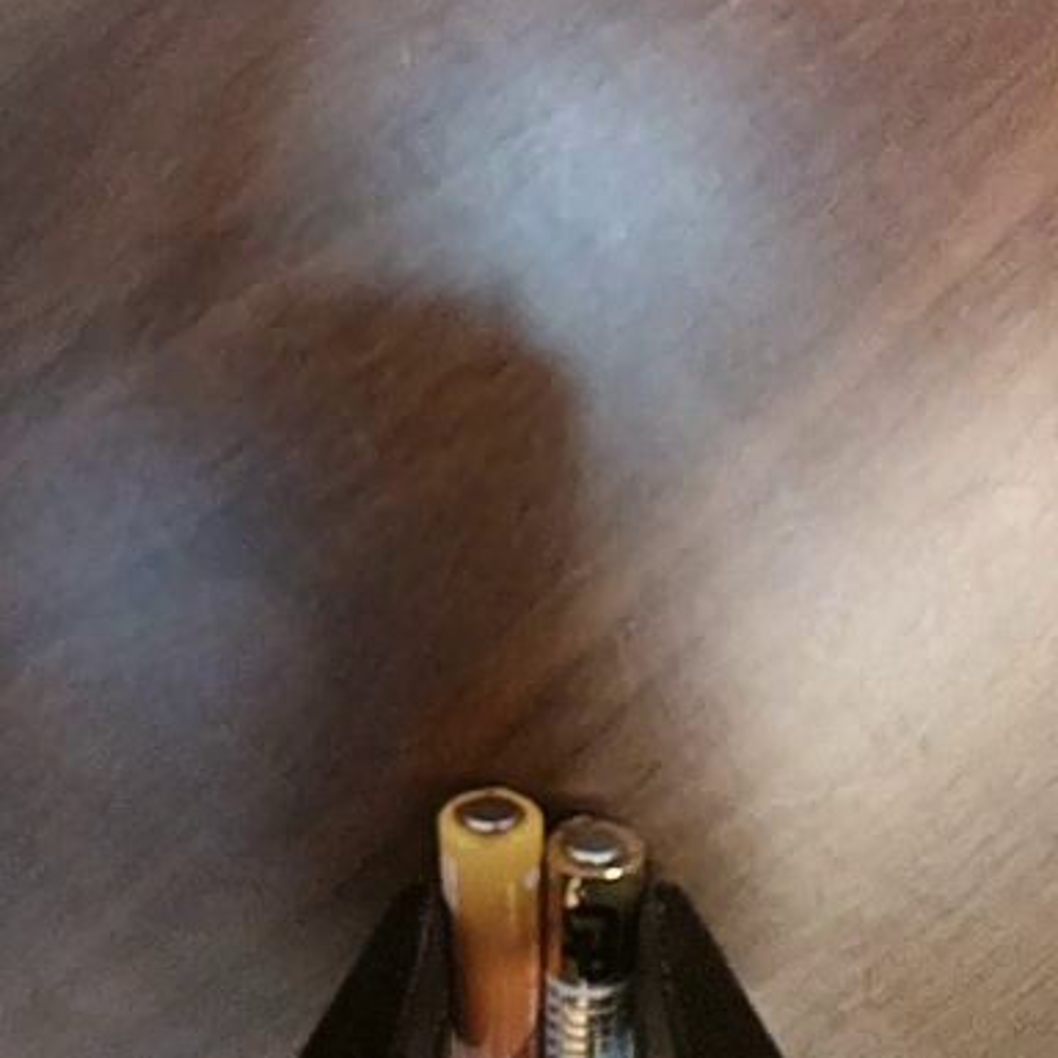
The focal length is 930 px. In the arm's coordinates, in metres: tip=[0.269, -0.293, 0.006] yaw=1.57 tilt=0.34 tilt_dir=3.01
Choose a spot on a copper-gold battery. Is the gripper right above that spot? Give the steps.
Copper-gold battery: pixel (491, 827)
Going straight down, the gripper lands at: (541, 925)
Gap right in the image: about -0.006 m
Gap up in the image: about 0.017 m
Image right, in the arm's axes = (cos(yaw), sin(yaw)) = (cos(1.57), sin(1.57)) = (0.001, 1.000)
Image up, in the arm's axes = (-sin(yaw), cos(yaw)) = (-1.000, 0.001)
Move = gap right * image right + gap up * image up = -0.006 * (0.001, 1.000) + 0.017 * (-1.000, 0.001) = (-0.017, -0.006) m
New position = tip + move = (0.269, -0.293) + (-0.017, -0.006) = (0.252, -0.299) m
Distance to move = sqrt((-0.017)^2 + (-0.006)^2) = 0.018 m
Lined up (within 0.02 m)? 0.018 < 0.02, so yes
